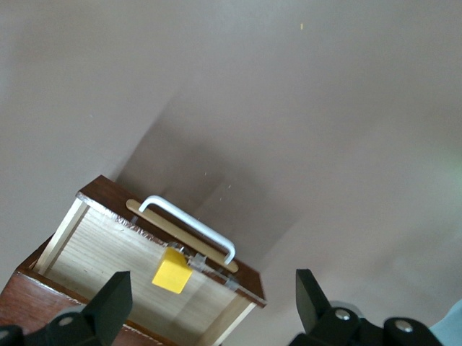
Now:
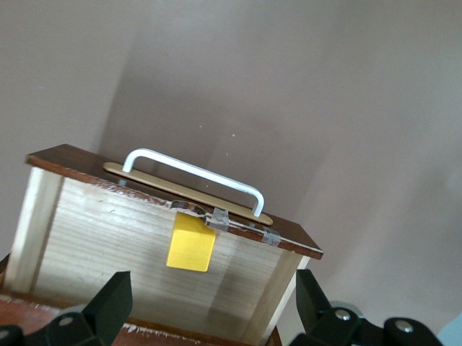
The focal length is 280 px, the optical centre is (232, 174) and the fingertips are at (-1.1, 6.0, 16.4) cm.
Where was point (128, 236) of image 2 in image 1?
[129, 250]
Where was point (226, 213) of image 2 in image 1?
[204, 258]
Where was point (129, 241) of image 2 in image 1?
[128, 254]
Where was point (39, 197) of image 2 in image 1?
[75, 214]
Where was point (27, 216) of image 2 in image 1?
[64, 226]
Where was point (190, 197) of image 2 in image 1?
[182, 240]
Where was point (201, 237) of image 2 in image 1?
[182, 270]
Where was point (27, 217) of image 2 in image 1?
[64, 227]
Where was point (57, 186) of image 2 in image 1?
[87, 204]
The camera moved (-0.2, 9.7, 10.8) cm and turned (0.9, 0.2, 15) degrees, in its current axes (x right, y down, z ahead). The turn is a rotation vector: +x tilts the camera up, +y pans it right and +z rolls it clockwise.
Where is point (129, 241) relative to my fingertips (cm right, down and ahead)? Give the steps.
Same point in image 1: (128, 254)
Lens distortion: small
With the camera's turn undone = (128, 254) rotated by (-0.9, -0.2, -15) degrees = (151, 283)
Shift in y = 283 - 241 = 42 px
Pixels from centre = 283 - 174 = 109 px
Depth = (focal length * move down - pixels from centre * move ahead) / shift = (280 * 9.7 - 109 * 10.8) / 42 = (2716 - 1177.2) / 42 = 1538.8 / 42 = 36.6 cm
Right of the camera ≈ -13.6 cm
Down from the camera ≈ 8.9 cm
Offset = (right, down, depth) - fingertips = (-13.6, 8.9, 36.6) - (-1.1, 6.0, 16.4) = (-12.5, 2.9, 20.2) cm
Between the fingers? no
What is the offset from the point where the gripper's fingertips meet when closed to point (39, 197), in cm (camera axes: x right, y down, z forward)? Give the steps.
Same point in image 1: (75, 214)
Lens distortion: small
With the camera's turn undone = (75, 214) rotated by (-0.9, -0.2, -15) degrees = (90, 258)
Shift in y = 258 - 197 = 61 px
Pixels from centre = 258 - 174 = 84 px
Depth = (focal length * move down - pixels from centre * move ahead) / shift = (280 * 9.7 - 84 * 10.8) / 61 = (2716 - 907.2) / 61 = 1808.8 / 61 = 29.7 cm
Right of the camera ≈ -20.8 cm
Down from the camera ≈ 2.5 cm
Offset = (right, down, depth) - fingertips = (-20.8, 2.5, 29.7) - (-1.1, 6.0, 16.4) = (-19.7, -3.5, 13.3) cm
Between the fingers? no
